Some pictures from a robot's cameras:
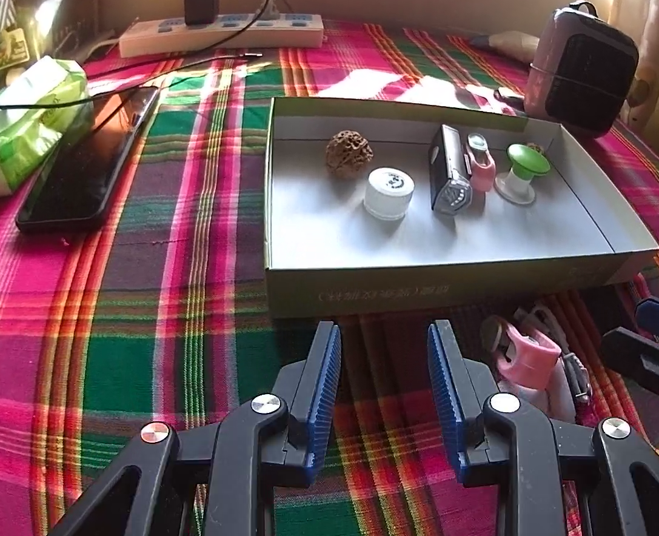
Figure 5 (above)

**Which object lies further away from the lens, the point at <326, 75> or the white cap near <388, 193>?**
Of the point at <326, 75> and the white cap near <388, 193>, the one farther from the camera is the point at <326, 75>.

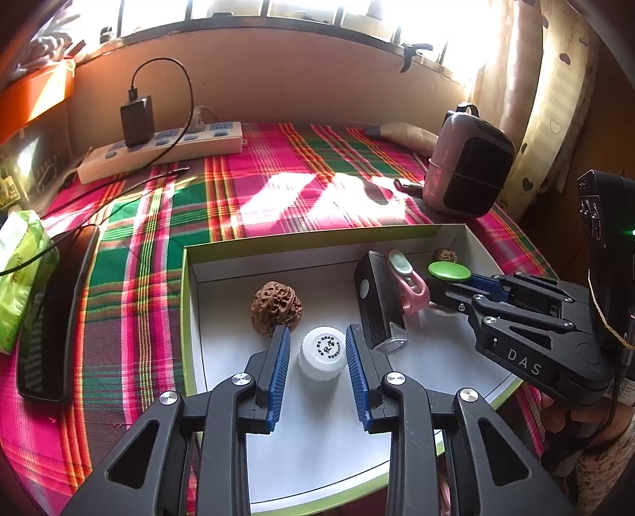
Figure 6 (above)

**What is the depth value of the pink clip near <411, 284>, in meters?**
By my estimate, the pink clip near <411, 284> is 0.163 metres from the camera.

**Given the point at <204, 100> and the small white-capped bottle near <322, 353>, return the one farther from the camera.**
Of the point at <204, 100> and the small white-capped bottle near <322, 353>, the more distant from the viewpoint is the point at <204, 100>.

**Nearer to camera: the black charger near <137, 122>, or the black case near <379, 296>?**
When the black charger near <137, 122> and the black case near <379, 296> are compared by distance to the camera, the closer is the black case.

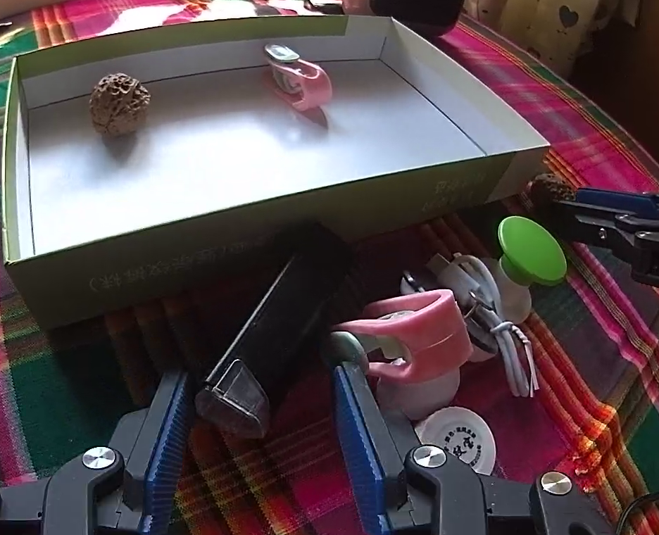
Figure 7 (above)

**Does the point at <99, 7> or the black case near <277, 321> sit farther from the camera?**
Of the point at <99, 7> and the black case near <277, 321>, the more remote from the camera is the point at <99, 7>.

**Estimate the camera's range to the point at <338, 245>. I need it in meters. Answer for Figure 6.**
From the lens, the point at <338, 245> is about 0.173 metres away.

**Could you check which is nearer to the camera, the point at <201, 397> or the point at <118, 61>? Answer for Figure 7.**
Of the point at <201, 397> and the point at <118, 61>, the shallower in depth is the point at <201, 397>.

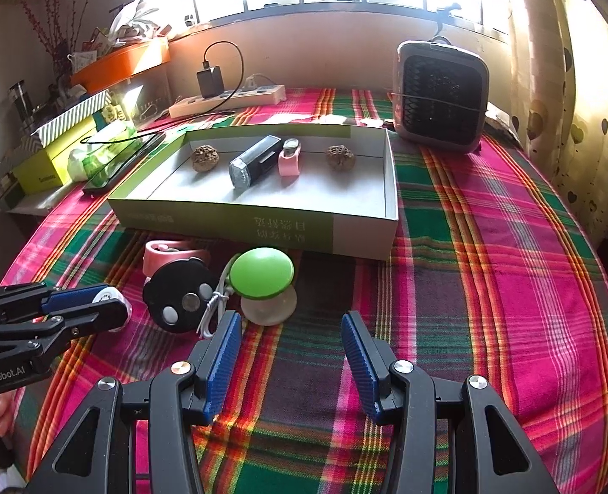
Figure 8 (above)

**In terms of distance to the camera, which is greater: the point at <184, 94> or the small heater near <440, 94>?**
Between the point at <184, 94> and the small heater near <440, 94>, the greater distance from the camera belongs to the point at <184, 94>.

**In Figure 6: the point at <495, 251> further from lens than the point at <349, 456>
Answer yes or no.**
Yes.

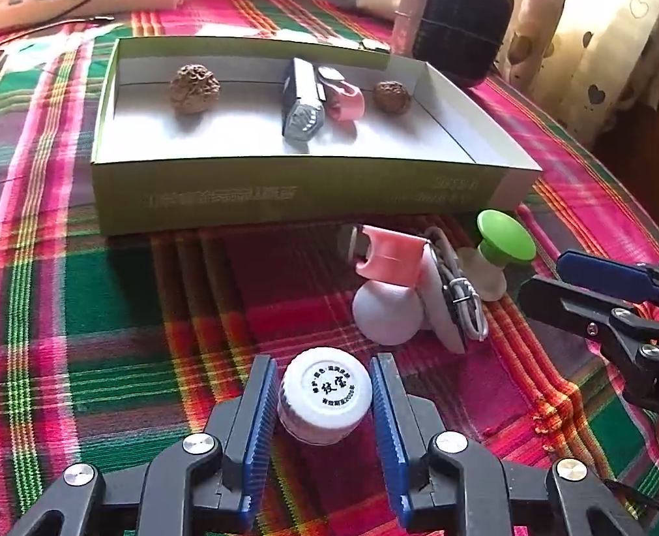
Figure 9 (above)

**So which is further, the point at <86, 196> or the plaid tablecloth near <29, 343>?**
Given the point at <86, 196> and the plaid tablecloth near <29, 343>, the farther one from the lens is the point at <86, 196>.

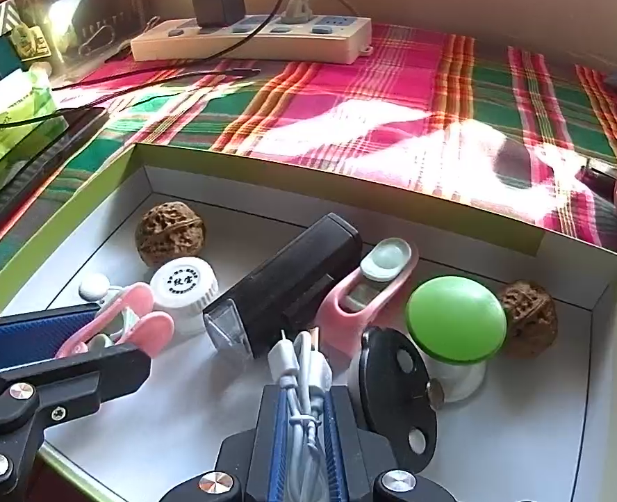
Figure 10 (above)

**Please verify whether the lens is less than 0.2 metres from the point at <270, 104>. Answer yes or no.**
No.

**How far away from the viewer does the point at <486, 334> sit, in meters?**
Looking through the camera, the point at <486, 334> is about 0.122 metres away.

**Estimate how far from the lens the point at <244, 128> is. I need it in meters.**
The distance between the lens and the point at <244, 128> is 0.275 metres.

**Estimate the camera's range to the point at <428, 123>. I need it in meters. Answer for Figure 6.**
The image puts the point at <428, 123> at a depth of 0.493 metres.

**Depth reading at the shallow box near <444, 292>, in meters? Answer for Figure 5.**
The camera sees the shallow box near <444, 292> at a depth of 0.167 metres.

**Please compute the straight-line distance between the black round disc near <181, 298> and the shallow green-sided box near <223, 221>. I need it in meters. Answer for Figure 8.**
distance from the black round disc near <181, 298> to the shallow green-sided box near <223, 221> is roughly 0.064 metres

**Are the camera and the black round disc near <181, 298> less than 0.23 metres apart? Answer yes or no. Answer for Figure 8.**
Yes.

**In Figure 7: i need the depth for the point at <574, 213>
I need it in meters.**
Relative to the camera, the point at <574, 213> sits at a depth of 0.191 metres.

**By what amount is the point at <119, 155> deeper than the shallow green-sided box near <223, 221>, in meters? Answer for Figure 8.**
The distance from the camera to the point at <119, 155> exceeds that to the shallow green-sided box near <223, 221> by 0.171 metres.

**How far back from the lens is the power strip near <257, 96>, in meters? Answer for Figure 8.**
The camera sees the power strip near <257, 96> at a depth of 0.429 metres.

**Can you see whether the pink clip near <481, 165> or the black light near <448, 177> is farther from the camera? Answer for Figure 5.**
Of the pink clip near <481, 165> and the black light near <448, 177>, the more remote from the camera is the pink clip.

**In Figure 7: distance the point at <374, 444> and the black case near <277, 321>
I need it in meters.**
From the point at <374, 444> to the black case near <277, 321> it is 0.047 metres.

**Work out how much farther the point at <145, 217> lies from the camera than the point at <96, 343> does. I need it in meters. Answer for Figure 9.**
Relative to the point at <96, 343>, the point at <145, 217> is further back by 0.025 metres.

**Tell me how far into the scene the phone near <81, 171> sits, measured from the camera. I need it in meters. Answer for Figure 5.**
The distance between the lens and the phone near <81, 171> is 0.210 metres.

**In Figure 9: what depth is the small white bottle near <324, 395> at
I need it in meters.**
The z-distance from the camera to the small white bottle near <324, 395> is 0.111 metres.

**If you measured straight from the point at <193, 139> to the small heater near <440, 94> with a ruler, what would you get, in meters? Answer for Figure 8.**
The small heater near <440, 94> lies at a distance from the point at <193, 139> of about 0.303 metres.

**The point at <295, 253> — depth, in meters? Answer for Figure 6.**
The distance from the camera to the point at <295, 253> is 0.165 metres.

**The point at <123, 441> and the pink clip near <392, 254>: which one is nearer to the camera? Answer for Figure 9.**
Of the pink clip near <392, 254> and the point at <123, 441>, the one nearer the lens is the point at <123, 441>.

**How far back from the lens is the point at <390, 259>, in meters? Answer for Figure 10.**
Looking through the camera, the point at <390, 259> is about 0.157 metres away.

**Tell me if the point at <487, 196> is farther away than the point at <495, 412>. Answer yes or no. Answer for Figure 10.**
Yes.

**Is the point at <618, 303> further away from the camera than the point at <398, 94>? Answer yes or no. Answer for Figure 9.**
No.

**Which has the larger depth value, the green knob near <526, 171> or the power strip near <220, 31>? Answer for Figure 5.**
When the green knob near <526, 171> and the power strip near <220, 31> are compared by camera distance, the farther is the power strip.

